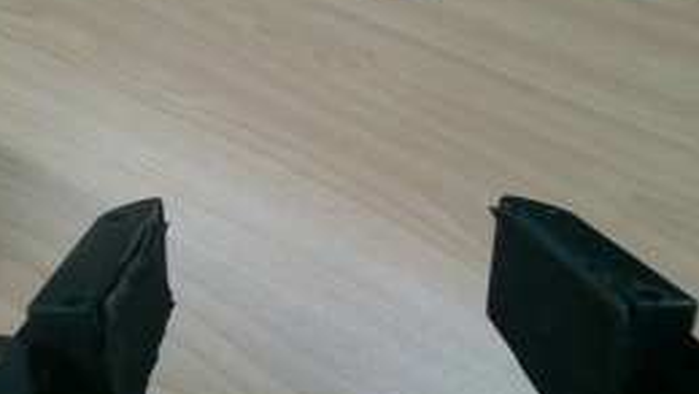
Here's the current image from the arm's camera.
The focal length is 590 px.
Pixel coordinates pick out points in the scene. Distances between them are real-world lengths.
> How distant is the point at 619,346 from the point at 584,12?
35.3 cm
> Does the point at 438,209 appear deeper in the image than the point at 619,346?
yes
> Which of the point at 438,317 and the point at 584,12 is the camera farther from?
the point at 584,12
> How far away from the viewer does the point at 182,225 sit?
25.9 cm
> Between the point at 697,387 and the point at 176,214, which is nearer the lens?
the point at 697,387
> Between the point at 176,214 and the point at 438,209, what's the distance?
12.2 cm
